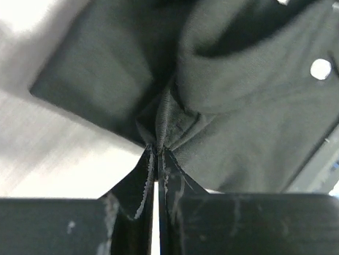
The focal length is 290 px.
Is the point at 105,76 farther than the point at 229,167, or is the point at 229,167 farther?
the point at 229,167

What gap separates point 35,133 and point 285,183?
0.877 feet

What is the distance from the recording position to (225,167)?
237 millimetres

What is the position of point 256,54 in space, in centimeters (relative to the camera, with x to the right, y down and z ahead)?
(5.8, -4.9, 19.1)

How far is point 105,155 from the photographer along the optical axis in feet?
0.554

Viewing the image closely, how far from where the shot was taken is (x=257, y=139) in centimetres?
25.0

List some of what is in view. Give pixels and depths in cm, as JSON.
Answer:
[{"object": "cloth", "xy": [237, 63], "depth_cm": 18.3}]

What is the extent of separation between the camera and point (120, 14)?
0.452 ft

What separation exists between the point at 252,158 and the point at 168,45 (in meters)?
0.143

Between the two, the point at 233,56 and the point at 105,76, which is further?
the point at 233,56

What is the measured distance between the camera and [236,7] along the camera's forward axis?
171mm

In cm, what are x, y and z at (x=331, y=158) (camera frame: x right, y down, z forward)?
(20.2, 3.8, 35.9)

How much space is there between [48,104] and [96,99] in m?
0.024

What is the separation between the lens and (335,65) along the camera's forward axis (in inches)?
10.69

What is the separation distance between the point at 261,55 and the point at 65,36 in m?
0.132

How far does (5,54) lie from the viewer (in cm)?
11.8

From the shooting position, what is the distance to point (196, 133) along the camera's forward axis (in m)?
0.196
